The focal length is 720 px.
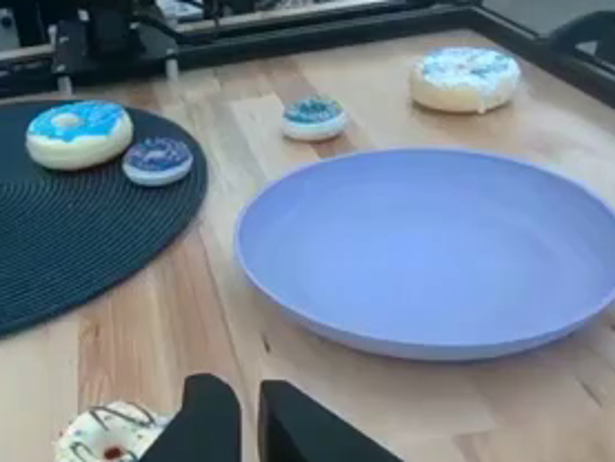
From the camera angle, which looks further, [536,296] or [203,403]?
[536,296]

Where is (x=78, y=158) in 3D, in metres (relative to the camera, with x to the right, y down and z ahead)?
(-0.169, -0.054, 0.520)

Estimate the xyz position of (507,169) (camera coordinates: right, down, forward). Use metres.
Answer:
(0.115, -0.035, 0.459)

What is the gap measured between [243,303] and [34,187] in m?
0.217

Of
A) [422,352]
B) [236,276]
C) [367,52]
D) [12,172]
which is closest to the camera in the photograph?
[422,352]

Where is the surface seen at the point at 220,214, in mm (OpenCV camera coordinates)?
(-57, -11, 467)

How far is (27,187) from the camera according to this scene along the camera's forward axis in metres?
0.506

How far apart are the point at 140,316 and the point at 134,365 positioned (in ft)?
0.132

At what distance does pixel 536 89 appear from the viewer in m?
0.637

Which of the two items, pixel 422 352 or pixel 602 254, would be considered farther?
pixel 602 254

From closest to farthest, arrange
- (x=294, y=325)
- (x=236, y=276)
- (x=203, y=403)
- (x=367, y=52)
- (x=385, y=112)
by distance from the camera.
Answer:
(x=203, y=403) < (x=294, y=325) < (x=236, y=276) < (x=385, y=112) < (x=367, y=52)

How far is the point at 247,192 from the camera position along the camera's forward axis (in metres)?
0.494

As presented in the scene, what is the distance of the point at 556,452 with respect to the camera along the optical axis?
0.295 m

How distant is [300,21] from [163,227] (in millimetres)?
432

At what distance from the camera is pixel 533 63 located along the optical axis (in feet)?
2.282

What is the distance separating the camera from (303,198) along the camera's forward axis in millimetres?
446

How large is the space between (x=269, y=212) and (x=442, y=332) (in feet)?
0.412

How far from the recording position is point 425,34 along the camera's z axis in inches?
31.42

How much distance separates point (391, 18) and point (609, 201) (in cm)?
39.9

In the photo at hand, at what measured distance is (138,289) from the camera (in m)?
0.394

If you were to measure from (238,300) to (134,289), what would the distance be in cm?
6.0

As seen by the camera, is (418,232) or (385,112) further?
(385,112)

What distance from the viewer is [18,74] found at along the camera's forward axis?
689 millimetres
